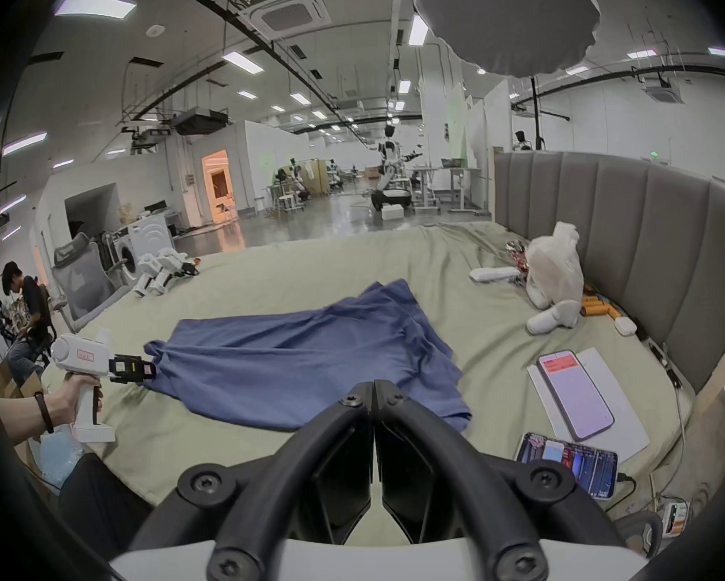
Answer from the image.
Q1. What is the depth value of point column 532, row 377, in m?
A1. Around 0.293 m

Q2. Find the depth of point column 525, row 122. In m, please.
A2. Around 5.143 m

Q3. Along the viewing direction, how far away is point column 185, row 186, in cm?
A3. Around 566.8 cm

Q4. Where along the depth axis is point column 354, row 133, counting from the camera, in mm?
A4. Around 6080 mm

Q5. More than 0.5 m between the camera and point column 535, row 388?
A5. No

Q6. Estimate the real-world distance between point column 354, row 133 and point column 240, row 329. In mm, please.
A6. Around 7305 mm

